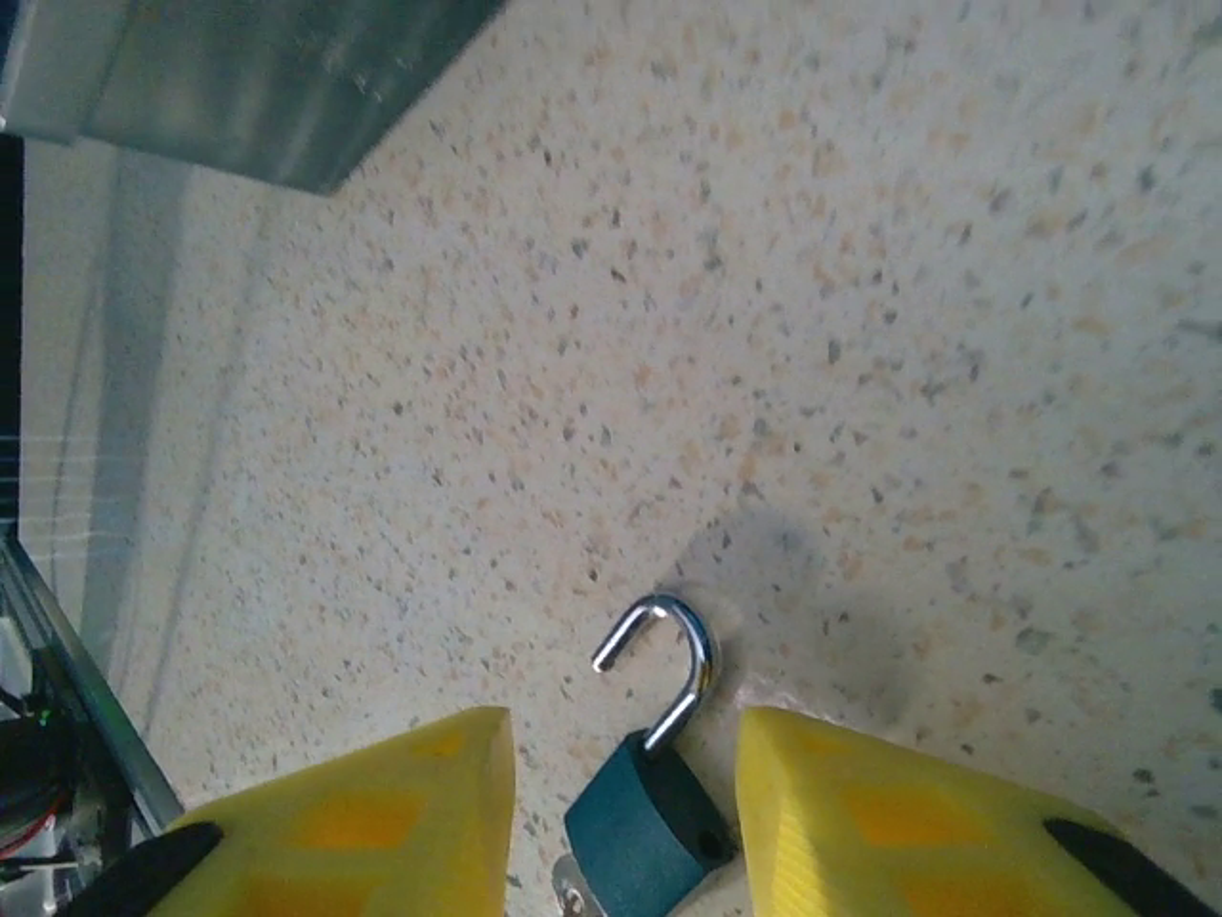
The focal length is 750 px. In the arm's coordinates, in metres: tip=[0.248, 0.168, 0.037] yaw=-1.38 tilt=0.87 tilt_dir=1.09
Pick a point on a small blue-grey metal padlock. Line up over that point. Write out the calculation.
Small blue-grey metal padlock: pixel (648, 818)
Where the gripper would land: (756, 695)
Offset right in the picture ≈ -0.014 m
Offset up in the picture ≈ -0.020 m
Picture right, in the arm's axes = (cos(yaw), sin(yaw)) = (cos(-1.38), sin(-1.38)) = (0.190, -0.982)
Picture up, in the arm's axes = (-sin(yaw), cos(yaw)) = (0.982, 0.190)
Move = offset right · picture right + offset up · picture up = -0.014 · (0.190, -0.982) + (-0.020) · (0.982, 0.190) = (-0.022, 0.010) m
Goal = tip + move = (0.248, 0.168) + (-0.022, 0.010) = (0.226, 0.178) m
Length of the move = √((-0.022)² + 0.010²) = 0.024 m
Already lined up (within 0.02 m)? 0.024 ≥ 0.02, so no
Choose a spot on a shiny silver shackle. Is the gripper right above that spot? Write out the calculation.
Shiny silver shackle: pixel (673, 640)
Where the gripper would land: (756, 695)
Offset right in the picture ≈ -0.016 m
Offset up in the picture ≈ 0.006 m
Picture right, in the arm's axes = (cos(yaw), sin(yaw)) = (cos(-1.38), sin(-1.38)) = (0.190, -0.982)
Picture up, in the arm's axes = (-sin(yaw), cos(yaw)) = (0.982, 0.190)
Move = offset right · picture right + offset up · picture up = -0.016 · (0.190, -0.982) + 0.006 · (0.982, 0.190) = (0.003, 0.017) m
Goal = tip + move = (0.248, 0.168) + (0.003, 0.017) = (0.251, 0.185) m
Length of the move = √(0.003² + 0.017²) = 0.017 m
Lined up (within 0.02 m)? 0.017 < 0.02, so yes
